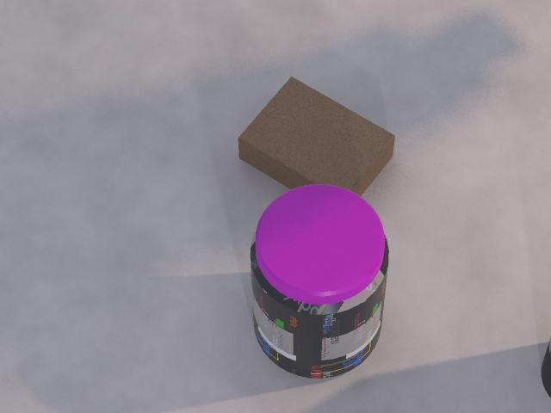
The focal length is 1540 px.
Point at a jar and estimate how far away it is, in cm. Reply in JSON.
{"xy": [318, 280], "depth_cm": 95.6}
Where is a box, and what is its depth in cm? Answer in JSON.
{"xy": [314, 141], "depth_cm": 112.0}
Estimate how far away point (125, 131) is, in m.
1.16
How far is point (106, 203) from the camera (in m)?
1.13
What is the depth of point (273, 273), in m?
0.96
